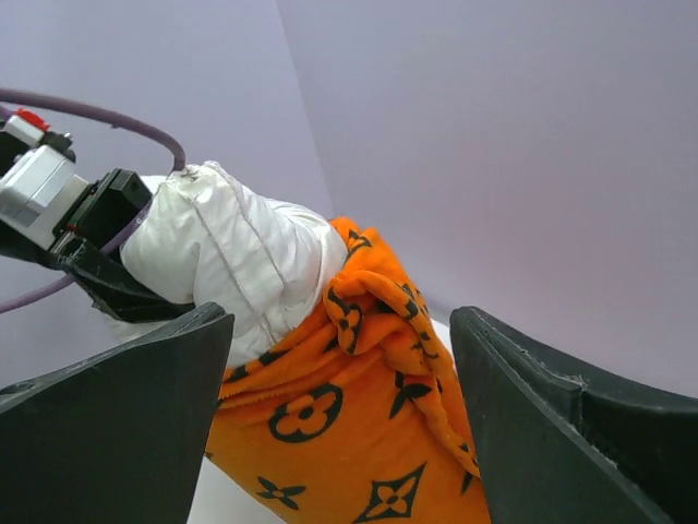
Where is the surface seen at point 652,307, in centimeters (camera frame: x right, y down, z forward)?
(42.1, 6.5, 58.3)

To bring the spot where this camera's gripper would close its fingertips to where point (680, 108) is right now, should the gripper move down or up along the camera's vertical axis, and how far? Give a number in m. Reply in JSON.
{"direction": "up", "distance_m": 0.181}

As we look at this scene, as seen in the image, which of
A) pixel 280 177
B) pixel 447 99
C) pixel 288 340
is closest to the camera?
pixel 288 340

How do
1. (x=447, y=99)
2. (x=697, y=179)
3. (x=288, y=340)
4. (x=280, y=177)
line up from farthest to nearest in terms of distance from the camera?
(x=280, y=177), (x=447, y=99), (x=697, y=179), (x=288, y=340)

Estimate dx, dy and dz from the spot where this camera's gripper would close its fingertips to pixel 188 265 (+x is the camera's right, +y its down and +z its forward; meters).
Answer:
(-0.100, -0.015, 0.125)

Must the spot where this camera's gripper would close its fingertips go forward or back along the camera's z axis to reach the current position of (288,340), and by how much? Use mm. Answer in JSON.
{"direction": "forward", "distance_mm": 152}

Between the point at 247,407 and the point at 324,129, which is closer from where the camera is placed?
the point at 247,407

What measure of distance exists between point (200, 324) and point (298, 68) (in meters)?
0.845

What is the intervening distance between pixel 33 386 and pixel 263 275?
0.213 m

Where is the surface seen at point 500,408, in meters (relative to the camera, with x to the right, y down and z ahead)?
(0.038, 0.037, 0.106)

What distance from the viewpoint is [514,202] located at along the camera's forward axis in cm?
66.3

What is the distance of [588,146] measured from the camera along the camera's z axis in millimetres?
540

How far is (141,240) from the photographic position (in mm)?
273

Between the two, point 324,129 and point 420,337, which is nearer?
point 420,337

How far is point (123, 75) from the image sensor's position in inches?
26.45

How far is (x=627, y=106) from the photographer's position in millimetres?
487

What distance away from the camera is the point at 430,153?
736 mm

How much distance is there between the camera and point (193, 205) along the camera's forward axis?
10.56 inches

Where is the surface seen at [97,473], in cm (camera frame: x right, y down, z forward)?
(-4.1, 3.5, 7.0)

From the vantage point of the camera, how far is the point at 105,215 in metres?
0.284

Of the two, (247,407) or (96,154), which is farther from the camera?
(96,154)

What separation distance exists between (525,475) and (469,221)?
69.1 cm

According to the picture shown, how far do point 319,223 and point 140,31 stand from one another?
1.825 feet

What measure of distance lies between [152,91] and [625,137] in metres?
0.701

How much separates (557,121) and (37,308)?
2.818 feet

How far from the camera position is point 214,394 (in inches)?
5.23

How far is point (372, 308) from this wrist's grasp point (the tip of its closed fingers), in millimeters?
165
